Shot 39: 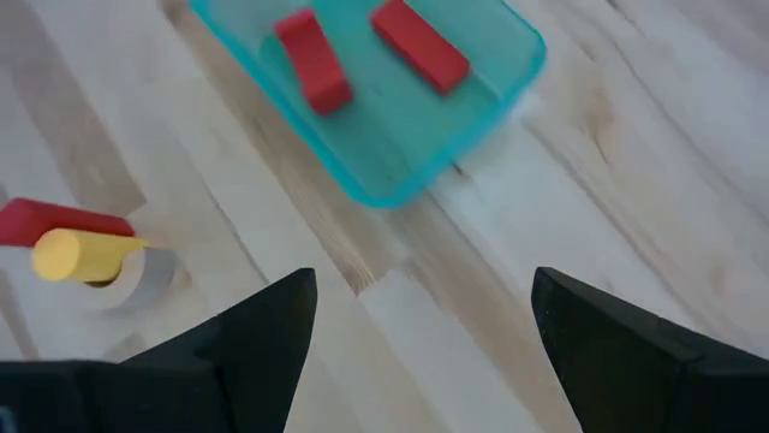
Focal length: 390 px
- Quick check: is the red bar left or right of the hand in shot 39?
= left
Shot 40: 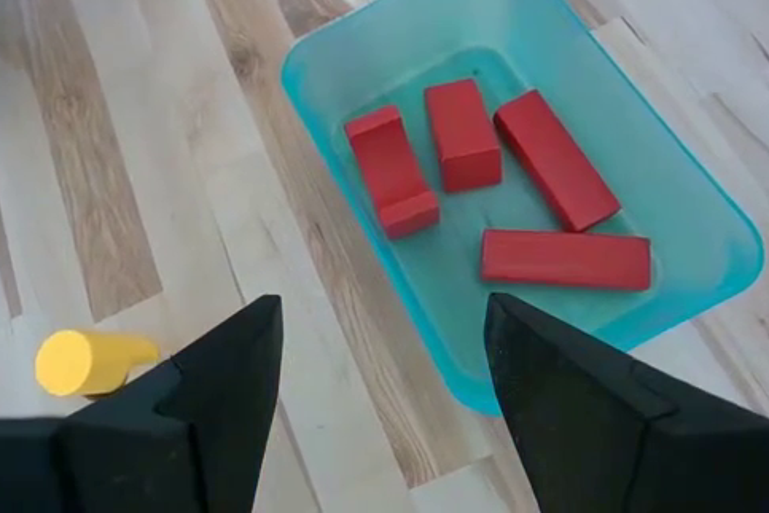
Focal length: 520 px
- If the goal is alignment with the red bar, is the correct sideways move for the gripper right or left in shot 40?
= right
